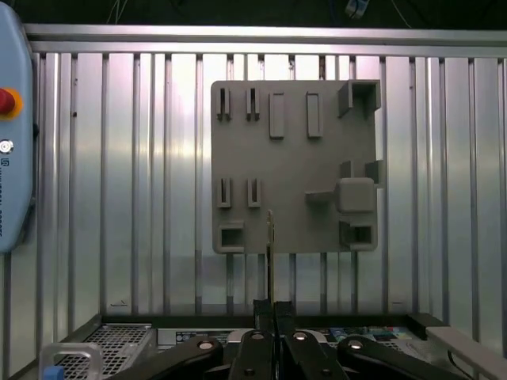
To pick up the grey holder tray, how wide is it across?
Answer:
201 mm
What is the distance between the camera and the grey holder tray?
Answer:
393 mm
